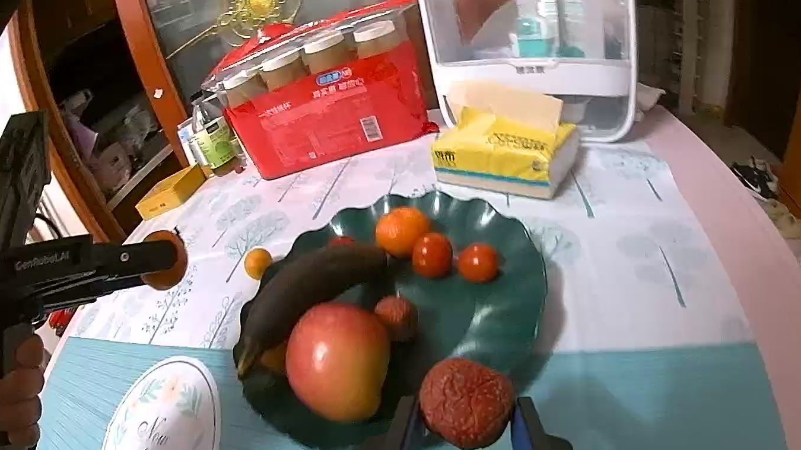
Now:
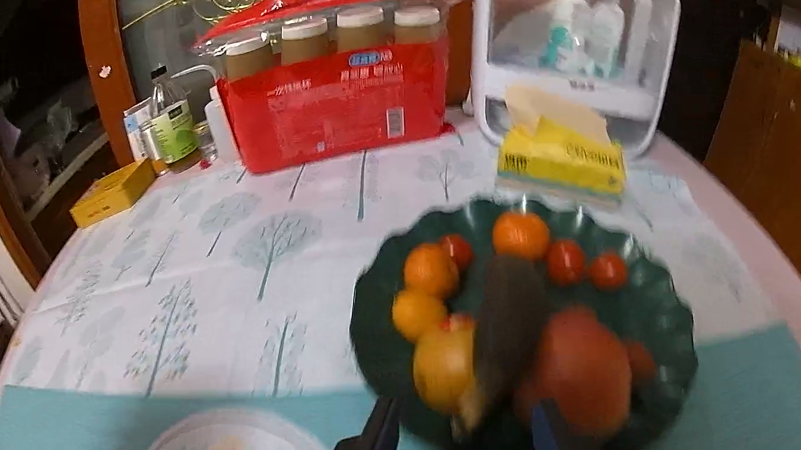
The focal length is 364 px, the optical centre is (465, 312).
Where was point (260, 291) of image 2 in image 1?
[229, 275]
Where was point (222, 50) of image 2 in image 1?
[221, 85]
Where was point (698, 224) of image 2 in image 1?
[665, 211]
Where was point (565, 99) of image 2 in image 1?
[510, 87]
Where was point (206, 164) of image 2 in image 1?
[241, 169]
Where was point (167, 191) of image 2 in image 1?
[209, 192]
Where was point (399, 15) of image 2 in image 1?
[357, 33]
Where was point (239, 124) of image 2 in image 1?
[246, 141]
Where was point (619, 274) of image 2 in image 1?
[483, 265]
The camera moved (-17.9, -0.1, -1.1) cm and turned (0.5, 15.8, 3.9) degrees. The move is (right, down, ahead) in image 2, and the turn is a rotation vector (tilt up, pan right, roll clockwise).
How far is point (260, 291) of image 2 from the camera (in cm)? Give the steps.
Same point in image 1: (229, 275)
Lens distortion: too large to triangulate
Depth ≈ 27.4 cm
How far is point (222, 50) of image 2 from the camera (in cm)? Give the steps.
Same point in image 1: (221, 85)
Lens distortion: too large to triangulate
Depth ≈ 25.9 cm
